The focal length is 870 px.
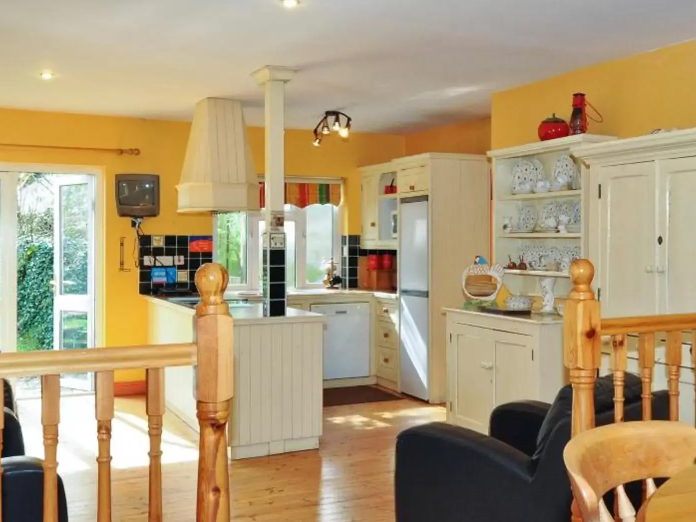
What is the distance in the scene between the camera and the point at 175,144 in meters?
8.21

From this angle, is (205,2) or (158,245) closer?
(205,2)

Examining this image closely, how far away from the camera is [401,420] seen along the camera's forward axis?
651 cm

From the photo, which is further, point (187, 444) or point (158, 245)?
point (158, 245)

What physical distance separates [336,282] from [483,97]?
2802 mm

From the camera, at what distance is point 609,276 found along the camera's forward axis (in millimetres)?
4662

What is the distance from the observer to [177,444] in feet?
19.5

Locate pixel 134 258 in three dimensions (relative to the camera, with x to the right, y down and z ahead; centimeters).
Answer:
(-185, -3, 805)

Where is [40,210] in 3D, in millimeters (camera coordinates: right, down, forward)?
(-2592, -440, 7894)

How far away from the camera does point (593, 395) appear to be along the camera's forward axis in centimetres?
266

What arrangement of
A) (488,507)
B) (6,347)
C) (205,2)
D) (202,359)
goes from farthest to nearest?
(6,347) > (205,2) > (488,507) > (202,359)

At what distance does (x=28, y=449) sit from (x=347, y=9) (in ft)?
11.5

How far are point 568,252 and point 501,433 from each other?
2115 millimetres

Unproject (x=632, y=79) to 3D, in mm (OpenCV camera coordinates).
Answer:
(1755, -1123, 5148)

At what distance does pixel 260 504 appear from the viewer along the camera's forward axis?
178 inches

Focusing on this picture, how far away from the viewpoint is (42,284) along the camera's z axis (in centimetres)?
788

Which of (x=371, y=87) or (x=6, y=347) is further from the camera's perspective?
(x=6, y=347)

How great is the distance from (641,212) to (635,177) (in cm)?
19

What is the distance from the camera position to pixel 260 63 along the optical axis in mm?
5587

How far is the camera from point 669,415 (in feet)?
9.79

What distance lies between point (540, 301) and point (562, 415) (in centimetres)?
305

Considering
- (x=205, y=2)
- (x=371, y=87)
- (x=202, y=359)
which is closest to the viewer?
(x=202, y=359)

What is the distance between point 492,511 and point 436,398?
4.09 metres
